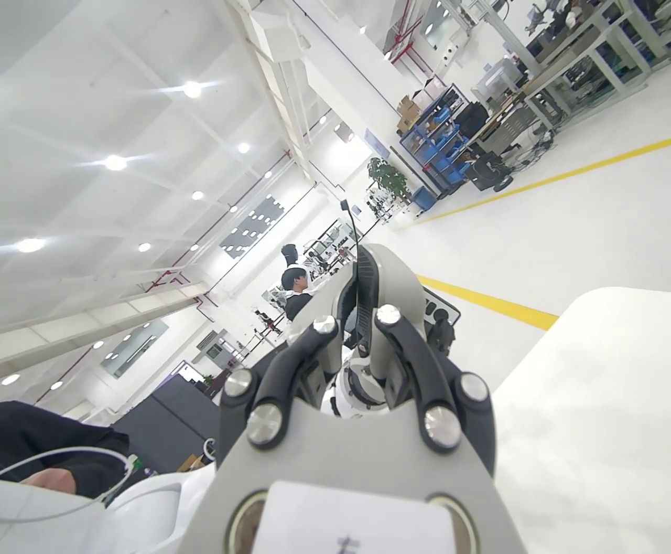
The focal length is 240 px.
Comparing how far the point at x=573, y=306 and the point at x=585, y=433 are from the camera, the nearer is the point at x=585, y=433.
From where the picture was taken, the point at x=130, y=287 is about 5.89 m away.
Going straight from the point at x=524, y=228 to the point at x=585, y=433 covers 2.13 m.
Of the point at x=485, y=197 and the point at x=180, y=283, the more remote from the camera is the point at x=180, y=283.
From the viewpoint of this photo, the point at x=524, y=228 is 2.01 m away.
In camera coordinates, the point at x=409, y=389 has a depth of 0.07 m.
